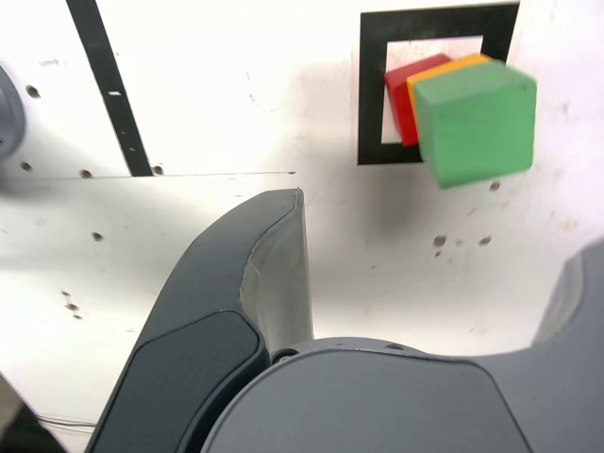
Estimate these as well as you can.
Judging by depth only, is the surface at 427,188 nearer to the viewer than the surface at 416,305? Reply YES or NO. YES
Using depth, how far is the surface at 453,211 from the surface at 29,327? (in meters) 0.488 m
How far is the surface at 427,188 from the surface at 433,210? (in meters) 0.024 m
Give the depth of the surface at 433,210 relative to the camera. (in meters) 0.312 m
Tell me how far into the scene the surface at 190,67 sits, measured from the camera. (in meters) 0.257 m
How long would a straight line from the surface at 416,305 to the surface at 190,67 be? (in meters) 0.299 m
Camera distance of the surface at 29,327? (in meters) 0.435 m
